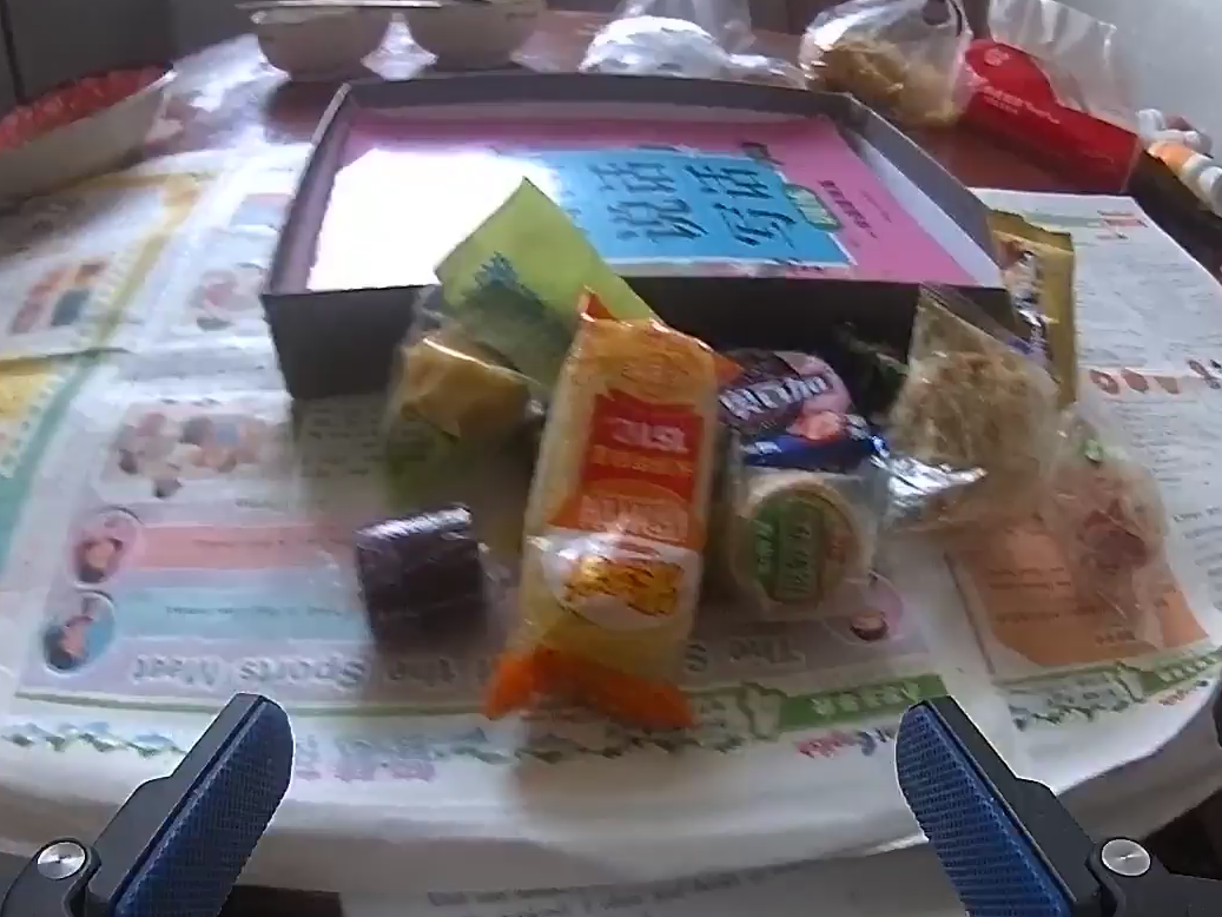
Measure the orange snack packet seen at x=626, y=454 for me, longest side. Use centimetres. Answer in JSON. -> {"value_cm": 8.8}
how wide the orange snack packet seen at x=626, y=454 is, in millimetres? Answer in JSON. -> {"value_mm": 38}
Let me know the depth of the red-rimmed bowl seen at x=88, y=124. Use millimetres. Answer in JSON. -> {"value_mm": 306}
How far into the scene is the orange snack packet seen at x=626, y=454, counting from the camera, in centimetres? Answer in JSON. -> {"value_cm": 15.9}
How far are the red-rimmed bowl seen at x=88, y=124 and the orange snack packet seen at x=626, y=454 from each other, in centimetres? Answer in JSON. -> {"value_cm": 39.7}
